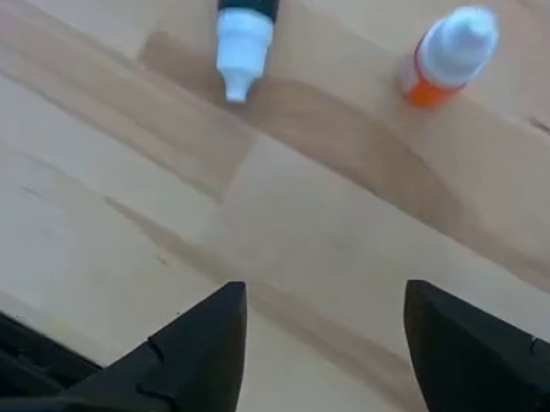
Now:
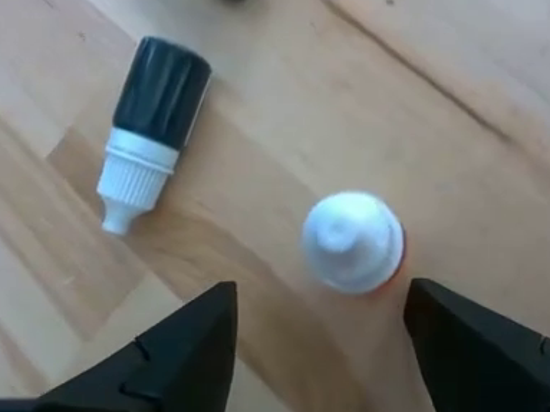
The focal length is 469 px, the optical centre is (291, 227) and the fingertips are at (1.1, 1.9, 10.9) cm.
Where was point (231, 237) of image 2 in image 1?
[322, 91]
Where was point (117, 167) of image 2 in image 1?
[233, 42]
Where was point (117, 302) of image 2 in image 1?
[236, 165]
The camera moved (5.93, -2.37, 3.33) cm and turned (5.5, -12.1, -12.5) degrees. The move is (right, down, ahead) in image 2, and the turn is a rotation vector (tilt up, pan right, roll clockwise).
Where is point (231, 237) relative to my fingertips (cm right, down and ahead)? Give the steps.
Match in image 1: (322, 91)
Lens distortion: small
Corrected for the turn = (322, 91) rotated by (-5.5, 12.1, 12.5) degrees = (447, 155)
Disparity in x = 447 - 231 = 216 px
Pixels from centre = 447 - 291 = 156 px
Depth = (focal length * move right - pixels from centre * move ahead) / disparity = (469 * 5.93 - 156 * 3.33) / 216 = (2781.17 - 519.48) / 216 = 2261.69 / 216 = 10.5 cm
Right of the camera = (x - centre x) * depth / focal length = (231 - 291) * 10.5 / 469 = -1.3 cm
Down from the camera = (y - centre y) * depth / focal length = (237 - 227) * 10.5 / 469 = 0.2 cm
Offset = (right, down, depth) - fingertips = (-1.3, 0.2, 10.5) - (1.1, 1.9, 10.9) = (-2.4, -1.7, -0.4) cm
Would the fingertips close on that exact spot? maybe
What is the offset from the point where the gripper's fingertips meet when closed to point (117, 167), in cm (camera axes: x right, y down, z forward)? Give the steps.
Match in image 1: (233, 42)
Lens distortion: small
Corrected for the turn = (233, 42) rotated by (-5.5, 12.1, 12.5) degrees = (368, 94)
Disparity in x = 368 - 117 = 251 px
Pixels from centre = 368 - 291 = 77 px
Depth = (focal length * move right - pixels from centre * move ahead) / disparity = (469 * 5.93 - 77 * 3.33) / 251 = (2781.17 - 256.41) / 251 = 2524.76 / 251 = 10.1 cm
Right of the camera = (x - centre x) * depth / focal length = (117 - 291) * 10.1 / 469 = -3.7 cm
Down from the camera = (y - centre y) * depth / focal length = (167 - 227) * 10.1 / 469 = -1.3 cm
Offset = (right, down, depth) - fingertips = (-3.7, -1.3, 10.1) - (1.1, 1.9, 10.9) = (-4.8, -3.2, -0.8) cm
Would the fingertips close on that exact spot? no
